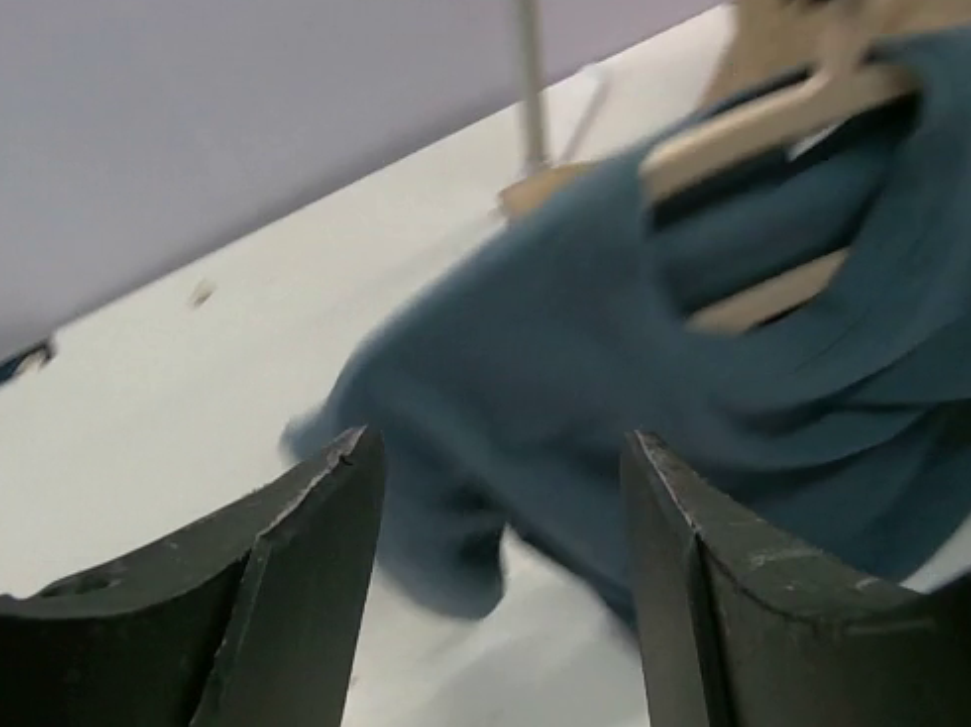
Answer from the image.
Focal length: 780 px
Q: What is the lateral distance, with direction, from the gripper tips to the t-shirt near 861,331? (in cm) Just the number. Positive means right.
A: 14.2
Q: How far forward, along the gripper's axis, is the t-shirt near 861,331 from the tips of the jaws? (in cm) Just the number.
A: 13.1
